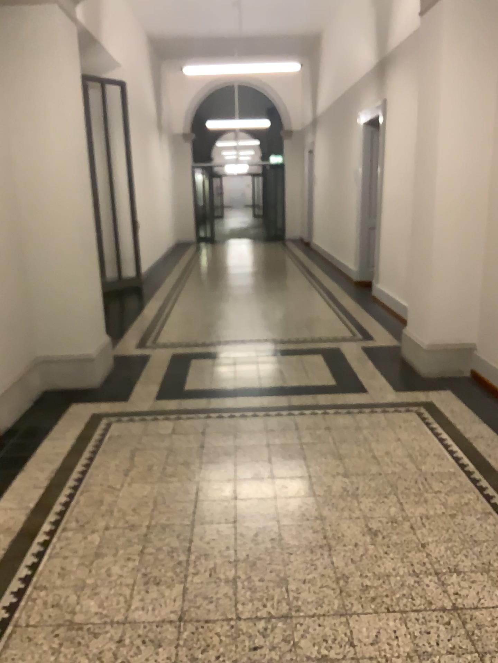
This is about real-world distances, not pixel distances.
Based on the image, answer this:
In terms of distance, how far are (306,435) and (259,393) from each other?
792 millimetres

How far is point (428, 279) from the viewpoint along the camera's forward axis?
4.52m

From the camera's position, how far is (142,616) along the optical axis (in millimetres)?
2049

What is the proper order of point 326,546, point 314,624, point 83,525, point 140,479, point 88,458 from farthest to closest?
point 88,458, point 140,479, point 83,525, point 326,546, point 314,624

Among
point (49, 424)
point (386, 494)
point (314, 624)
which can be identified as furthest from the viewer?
point (49, 424)

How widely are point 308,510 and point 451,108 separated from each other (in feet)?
10.2

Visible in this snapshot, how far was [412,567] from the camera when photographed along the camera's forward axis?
227 cm

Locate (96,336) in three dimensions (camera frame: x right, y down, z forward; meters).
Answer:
(-1.26, 0.10, 4.66)

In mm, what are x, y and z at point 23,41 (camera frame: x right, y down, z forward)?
(-1540, -1943, 3842)

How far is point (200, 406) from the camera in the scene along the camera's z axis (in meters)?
4.05

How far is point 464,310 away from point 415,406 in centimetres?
98

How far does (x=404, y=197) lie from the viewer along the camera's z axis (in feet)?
16.1

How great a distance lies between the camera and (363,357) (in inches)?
195

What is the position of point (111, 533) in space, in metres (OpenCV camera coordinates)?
(-0.62, 0.95, 2.54)

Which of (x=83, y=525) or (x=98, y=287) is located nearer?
(x=83, y=525)

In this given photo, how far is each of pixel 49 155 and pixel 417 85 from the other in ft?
9.45

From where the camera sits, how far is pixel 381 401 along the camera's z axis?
13.1 feet

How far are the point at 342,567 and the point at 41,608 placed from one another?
118 centimetres

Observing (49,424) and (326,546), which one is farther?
(49,424)

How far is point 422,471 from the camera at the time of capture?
3.02 metres

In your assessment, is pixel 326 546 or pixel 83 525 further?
pixel 83 525

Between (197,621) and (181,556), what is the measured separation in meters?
0.37

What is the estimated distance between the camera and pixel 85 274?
14.7 ft
